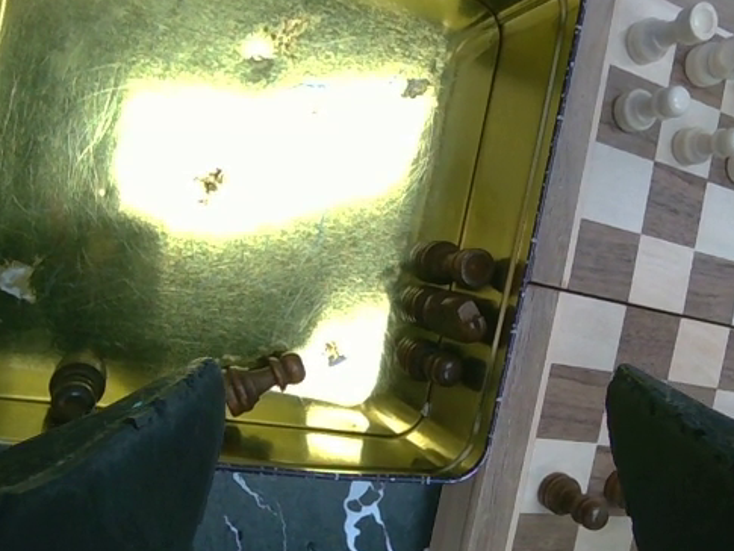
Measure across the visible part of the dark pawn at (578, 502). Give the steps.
Actual size ≈ 2.7 cm
Opposite edges: (540, 484), (607, 517)
Size in the image = √((607 - 540)² + (517 - 484)²) = 75 px
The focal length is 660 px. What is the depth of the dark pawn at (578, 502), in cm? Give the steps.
Depth = focal length × actual size / size in the image = 660 × 2.7 / 75 = 23.8 cm
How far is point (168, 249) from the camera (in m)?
0.209
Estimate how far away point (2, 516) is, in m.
0.071
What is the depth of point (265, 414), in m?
0.227
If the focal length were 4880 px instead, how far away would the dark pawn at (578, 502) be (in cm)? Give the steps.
Depth = focal length × actual size / size in the image = 4880 × 2.7 / 75 = 175.7 cm
